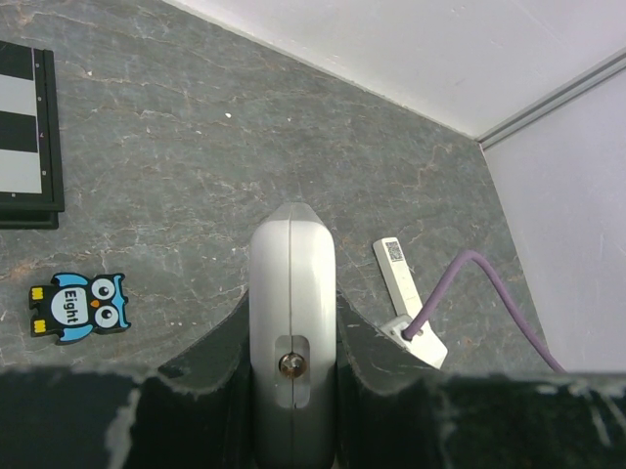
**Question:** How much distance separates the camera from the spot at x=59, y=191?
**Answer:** ~32.7 centimetres

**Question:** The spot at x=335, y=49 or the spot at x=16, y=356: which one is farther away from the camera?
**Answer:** the spot at x=335, y=49

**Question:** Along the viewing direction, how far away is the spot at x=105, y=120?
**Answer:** ~41.7 centimetres

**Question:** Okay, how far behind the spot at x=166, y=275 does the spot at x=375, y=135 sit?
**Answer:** ~31.1 centimetres

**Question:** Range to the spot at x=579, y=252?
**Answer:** ~80.7 centimetres

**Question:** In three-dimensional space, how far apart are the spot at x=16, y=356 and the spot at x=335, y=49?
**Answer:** ~60.1 centimetres

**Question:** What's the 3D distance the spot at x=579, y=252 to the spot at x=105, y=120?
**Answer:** ~82.6 centimetres

